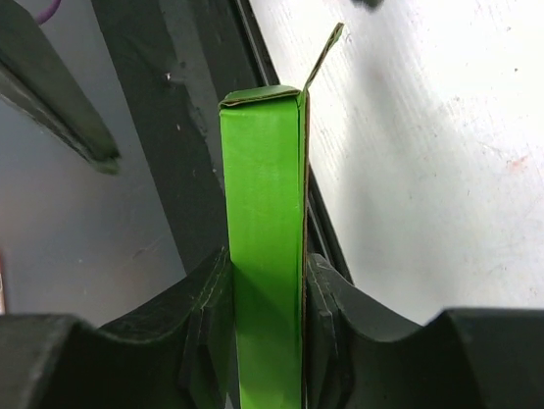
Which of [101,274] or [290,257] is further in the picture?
[101,274]

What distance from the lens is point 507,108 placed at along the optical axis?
225mm

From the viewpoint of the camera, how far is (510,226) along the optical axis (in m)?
0.24

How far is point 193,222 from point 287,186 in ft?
0.80

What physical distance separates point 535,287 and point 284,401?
191 mm

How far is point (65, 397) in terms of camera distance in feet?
0.11

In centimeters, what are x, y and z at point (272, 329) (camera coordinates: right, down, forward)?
(0.0, 4.0, 12.7)

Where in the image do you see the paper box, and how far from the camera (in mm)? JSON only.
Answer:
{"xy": [263, 201], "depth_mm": 117}

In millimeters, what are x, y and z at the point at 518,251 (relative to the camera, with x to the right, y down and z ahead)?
(152, 29, 238)

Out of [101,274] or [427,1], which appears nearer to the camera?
[427,1]

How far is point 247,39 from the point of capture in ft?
0.95

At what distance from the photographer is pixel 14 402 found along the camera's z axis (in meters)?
0.03

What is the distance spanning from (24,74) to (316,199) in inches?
8.84

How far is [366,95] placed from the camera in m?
0.26

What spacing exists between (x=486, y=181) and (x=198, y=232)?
0.23 meters

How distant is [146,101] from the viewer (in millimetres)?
342

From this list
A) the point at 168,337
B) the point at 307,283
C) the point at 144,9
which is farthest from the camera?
the point at 144,9

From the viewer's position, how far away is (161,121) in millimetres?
339
